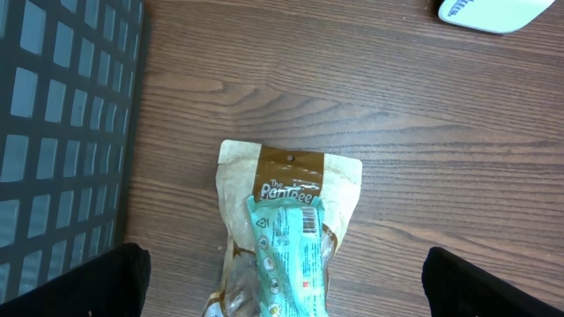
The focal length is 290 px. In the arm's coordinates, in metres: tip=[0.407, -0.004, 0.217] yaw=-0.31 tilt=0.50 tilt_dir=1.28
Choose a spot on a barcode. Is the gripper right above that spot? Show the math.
Barcode: at (308, 210)
Going straight down, the gripper lands at: (283, 201)
Error right in the image: about 0.025 m
Error up in the image: about -0.009 m
Image right, in the arm's axes = (cos(yaw), sin(yaw)) = (cos(-0.31), sin(-0.31)) = (0.952, -0.305)
Image up, in the arm's axes = (-sin(yaw), cos(yaw)) = (0.305, 0.952)
Move = error right * image right + error up * image up = 0.025 * (0.952, -0.305) + (-0.009) * (0.305, 0.952) = (0.021, -0.016) m
Goal = tip + move = (0.407, -0.004) + (0.021, -0.016) = (0.428, -0.020) m
Length of the move = sqrt(0.021^2 + (-0.016)^2) = 0.026 m
Lined up (within 0.02 m)? 0.026 >= 0.02, so no
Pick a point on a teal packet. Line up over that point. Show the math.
Teal packet: at (286, 220)
Going straight down, the gripper lands at: (283, 201)
Error right in the image: about 0.004 m
Error up in the image: about -0.016 m
Image right, in the arm's axes = (cos(yaw), sin(yaw)) = (cos(-0.31), sin(-0.31)) = (0.952, -0.305)
Image up, in the arm's axes = (-sin(yaw), cos(yaw)) = (0.305, 0.952)
Move = error right * image right + error up * image up = 0.004 * (0.952, -0.305) + (-0.016) * (0.305, 0.952) = (-0.001, -0.016) m
Goal = tip + move = (0.407, -0.004) + (-0.001, -0.016) = (0.406, -0.020) m
Length of the move = sqrt((-0.001)^2 + (-0.016)^2) = 0.016 m
Lined up to begin with (within 0.02 m)? 0.016 < 0.02, so yes
